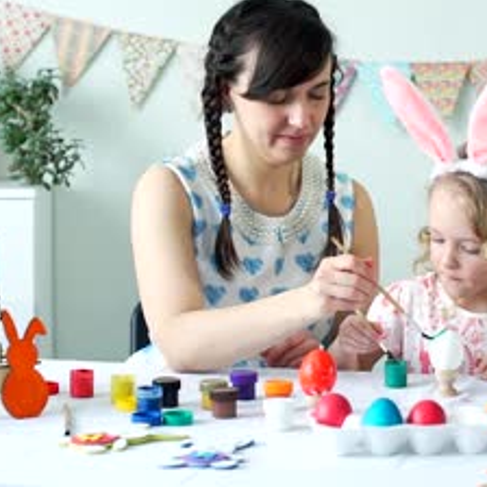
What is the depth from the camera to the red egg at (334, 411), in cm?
156.0
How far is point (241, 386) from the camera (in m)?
1.742
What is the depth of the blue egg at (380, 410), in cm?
147.2
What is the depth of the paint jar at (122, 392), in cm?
170.4
